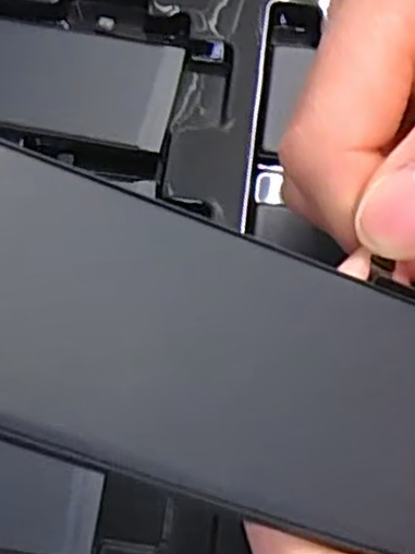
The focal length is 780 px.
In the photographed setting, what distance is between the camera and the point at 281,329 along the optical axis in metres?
0.12

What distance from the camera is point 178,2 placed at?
250 mm

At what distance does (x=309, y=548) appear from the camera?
10.5 centimetres

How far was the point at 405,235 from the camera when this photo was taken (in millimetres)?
134

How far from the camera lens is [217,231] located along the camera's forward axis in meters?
0.13

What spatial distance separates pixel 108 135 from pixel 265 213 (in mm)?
53

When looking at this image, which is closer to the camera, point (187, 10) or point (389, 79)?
point (389, 79)

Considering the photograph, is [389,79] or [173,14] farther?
[173,14]

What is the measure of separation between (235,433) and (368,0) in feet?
0.27

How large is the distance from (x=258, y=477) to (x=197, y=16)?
18.2 cm

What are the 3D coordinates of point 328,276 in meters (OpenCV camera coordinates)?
(0.020, 0.000, 0.130)

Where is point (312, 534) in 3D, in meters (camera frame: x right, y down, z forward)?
(0.014, 0.033, 0.106)

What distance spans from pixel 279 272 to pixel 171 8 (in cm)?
15.1

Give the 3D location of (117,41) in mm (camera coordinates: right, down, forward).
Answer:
(-30, -77, 250)

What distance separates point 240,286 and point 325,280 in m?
0.01

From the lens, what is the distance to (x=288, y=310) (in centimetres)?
12.5

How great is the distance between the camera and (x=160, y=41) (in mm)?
251

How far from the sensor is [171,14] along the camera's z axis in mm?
249

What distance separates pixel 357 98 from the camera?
0.14 m

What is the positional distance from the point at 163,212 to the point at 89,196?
0.47 inches
